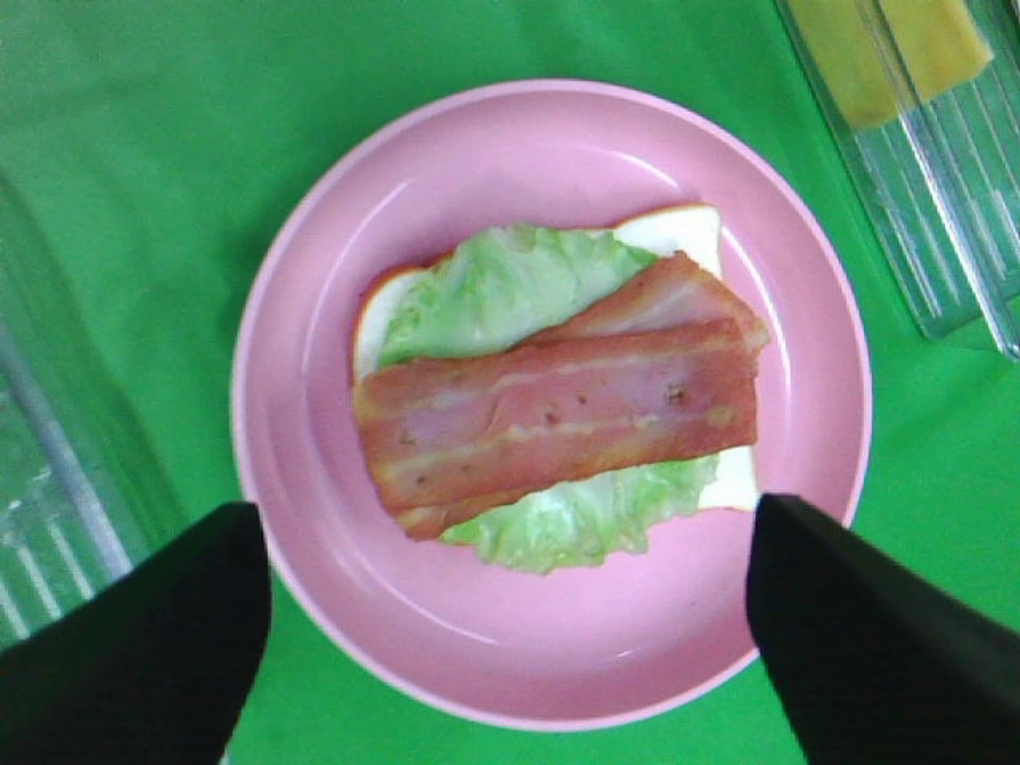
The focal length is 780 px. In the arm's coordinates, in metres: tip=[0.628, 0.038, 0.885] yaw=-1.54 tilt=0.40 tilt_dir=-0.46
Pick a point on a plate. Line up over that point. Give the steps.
Plate: pixel (576, 649)
Where the gripper would land: (418, 445)
Offset right in the image ≈ 0.058 m
Offset up in the image ≈ -0.074 m
Image right, in the arm's axes = (cos(yaw), sin(yaw)) = (cos(-1.54), sin(-1.54)) = (0.031, -1.000)
Image up, in the arm's axes = (-sin(yaw), cos(yaw)) = (1.000, 0.031)
Move = offset right * image right + offset up * image up = 0.058 * (0.031, -1.000) + (-0.074) * (1.000, 0.031) = (-0.072, -0.060) m
Goal = tip + move = (0.628, 0.038) + (-0.072, -0.060) = (0.556, -0.022) m
Distance to move = sqrt((-0.072)^2 + (-0.060)^2) = 0.094 m
Already lined up (within 0.02 m)? 0.094 >= 0.02, so no
